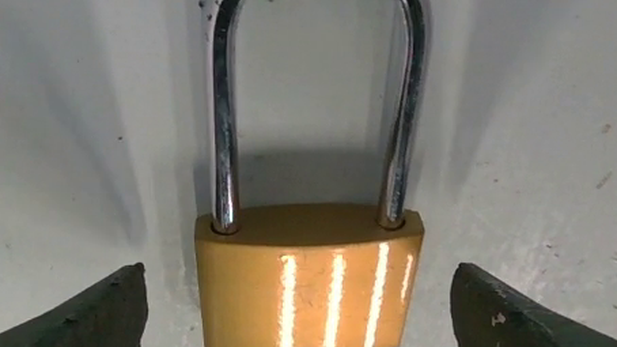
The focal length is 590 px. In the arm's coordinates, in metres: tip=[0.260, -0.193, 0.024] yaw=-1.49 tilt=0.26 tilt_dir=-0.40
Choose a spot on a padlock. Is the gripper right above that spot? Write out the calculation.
Padlock: at (305, 266)
Going straight down, the gripper lands at: (297, 279)
Error right in the picture ~ 0.002 m
Error up in the picture ~ 0.009 m
Picture right, in the arm's axes = (cos(yaw), sin(yaw)) = (cos(-1.49), sin(-1.49)) = (0.081, -0.997)
Picture up, in the arm's axes = (-sin(yaw), cos(yaw)) = (0.997, 0.081)
Move = error right * picture right + error up * picture up = 0.002 * (0.081, -0.997) + 0.009 * (0.997, 0.081) = (0.009, -0.001) m
Goal = tip + move = (0.260, -0.193) + (0.009, -0.001) = (0.269, -0.194) m
Length of the move = sqrt(0.009**2 + (-0.001)**2) = 0.009 m
Lined up (within 0.02 m)? 0.009 < 0.02, so yes
